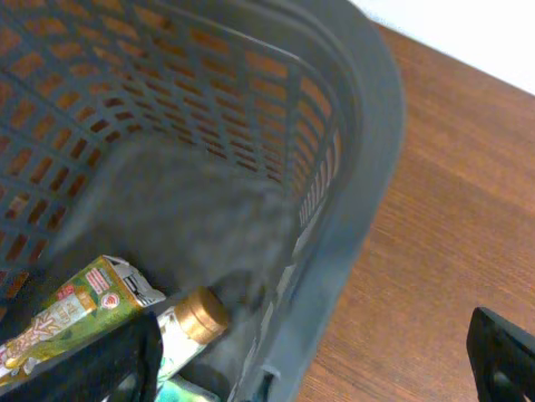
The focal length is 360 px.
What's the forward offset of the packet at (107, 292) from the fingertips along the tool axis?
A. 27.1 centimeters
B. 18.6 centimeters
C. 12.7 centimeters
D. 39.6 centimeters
B

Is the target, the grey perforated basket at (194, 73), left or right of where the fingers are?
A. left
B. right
A

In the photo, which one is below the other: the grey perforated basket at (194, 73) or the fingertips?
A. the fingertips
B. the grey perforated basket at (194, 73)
A

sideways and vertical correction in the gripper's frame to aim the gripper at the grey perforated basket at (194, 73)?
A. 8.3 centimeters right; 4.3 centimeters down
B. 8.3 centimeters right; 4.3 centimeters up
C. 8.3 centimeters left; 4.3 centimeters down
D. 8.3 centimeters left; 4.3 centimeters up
D

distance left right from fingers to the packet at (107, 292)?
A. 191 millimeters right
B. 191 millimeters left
B

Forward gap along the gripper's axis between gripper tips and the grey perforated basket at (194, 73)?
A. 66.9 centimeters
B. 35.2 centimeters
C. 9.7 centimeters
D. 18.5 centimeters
D

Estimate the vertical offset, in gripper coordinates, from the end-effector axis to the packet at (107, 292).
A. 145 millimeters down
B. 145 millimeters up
A

